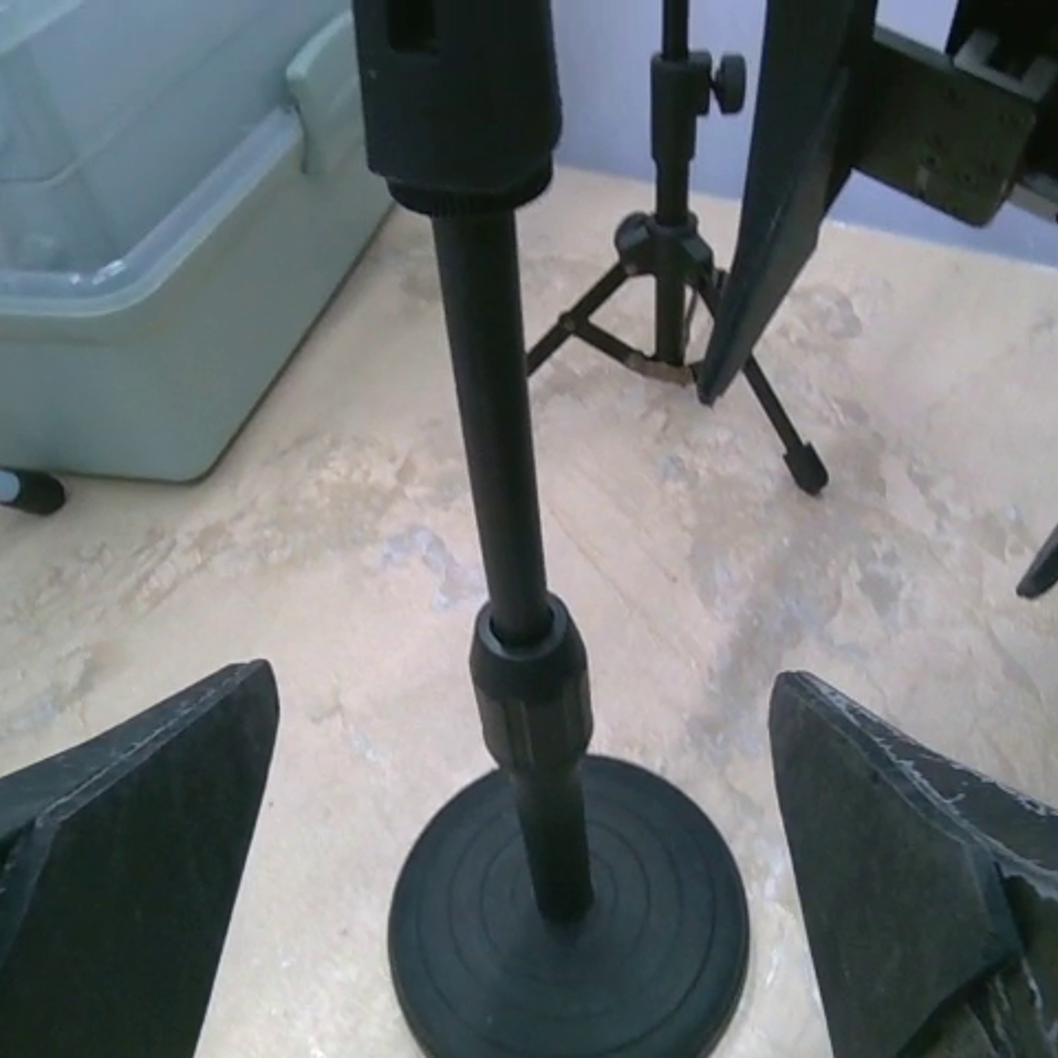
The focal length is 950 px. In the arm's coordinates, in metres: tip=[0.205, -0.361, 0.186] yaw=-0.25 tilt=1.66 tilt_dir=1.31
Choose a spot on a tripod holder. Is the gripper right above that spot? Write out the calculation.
Tripod holder: pixel (662, 252)
Going straight down, the gripper lands: below the image
Offset right in the image ≈ 0.042 m
Offset up in the image ≈ 0.292 m
Image right, in the arm's axes = (cos(yaw), sin(yaw)) = (cos(-0.25), sin(-0.25)) = (0.969, -0.247)
Image up, in the arm's axes = (-sin(yaw), cos(yaw)) = (0.247, 0.969)
Move = offset right · image right + offset up · image up = 0.042 · (0.969, -0.247) + 0.292 · (0.247, 0.969) = (0.113, 0.273) m
Goal = tip + move = (0.205, -0.361) + (0.113, 0.273) = (0.318, -0.088) m
Distance to move = √(0.113² + 0.273²) = 0.295 m
Lined up (within 0.02 m)? 0.295 ≥ 0.02, so no
